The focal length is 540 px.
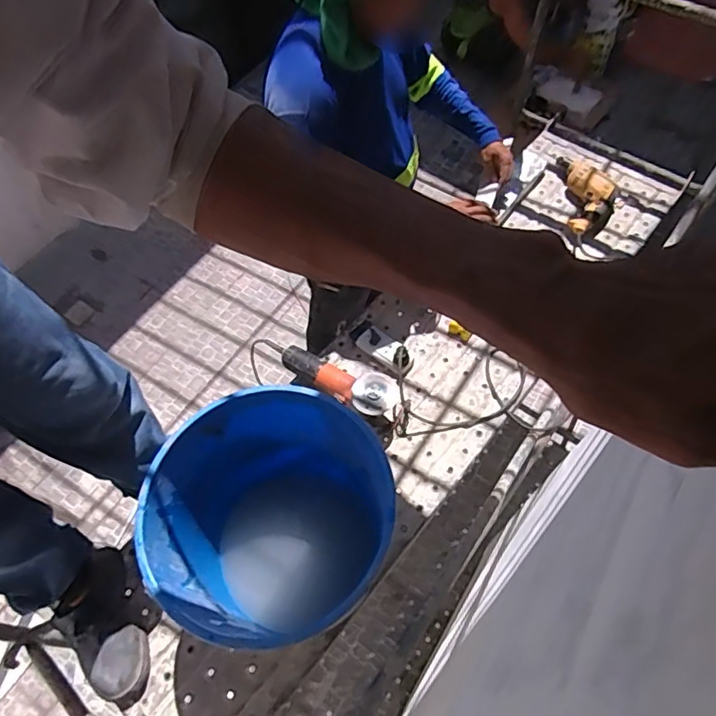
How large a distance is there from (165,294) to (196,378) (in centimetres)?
50.0

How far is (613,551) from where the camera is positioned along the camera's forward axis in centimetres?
45.2

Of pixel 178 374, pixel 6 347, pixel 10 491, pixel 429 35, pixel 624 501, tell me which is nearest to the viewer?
pixel 624 501

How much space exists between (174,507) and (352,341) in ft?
1.939

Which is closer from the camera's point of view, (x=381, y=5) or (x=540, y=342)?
(x=540, y=342)

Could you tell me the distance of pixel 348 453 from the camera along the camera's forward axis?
2.857 ft

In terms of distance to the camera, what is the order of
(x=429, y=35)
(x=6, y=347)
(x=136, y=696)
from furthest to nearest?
(x=429, y=35)
(x=136, y=696)
(x=6, y=347)

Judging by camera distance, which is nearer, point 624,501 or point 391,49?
point 624,501

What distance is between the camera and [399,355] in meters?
1.174

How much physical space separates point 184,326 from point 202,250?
46.5cm

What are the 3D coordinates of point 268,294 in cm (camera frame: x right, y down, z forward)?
(-42.6, -30.1, 255.3)

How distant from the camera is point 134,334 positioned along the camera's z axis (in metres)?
2.373

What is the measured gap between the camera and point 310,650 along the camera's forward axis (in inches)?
36.42

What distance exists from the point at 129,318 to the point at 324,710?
1768 millimetres

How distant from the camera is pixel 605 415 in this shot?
0.687 ft

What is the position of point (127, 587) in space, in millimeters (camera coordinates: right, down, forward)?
(-433, 431, 1008)

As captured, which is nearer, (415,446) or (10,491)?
(10,491)

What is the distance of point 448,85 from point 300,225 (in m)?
1.277

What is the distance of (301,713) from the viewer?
5.426 ft

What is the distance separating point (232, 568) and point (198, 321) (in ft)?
5.309

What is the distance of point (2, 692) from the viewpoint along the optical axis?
5.707 ft

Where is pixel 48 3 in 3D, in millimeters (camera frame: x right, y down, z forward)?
(-101, -116, 176)

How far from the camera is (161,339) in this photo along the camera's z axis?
234.5 cm
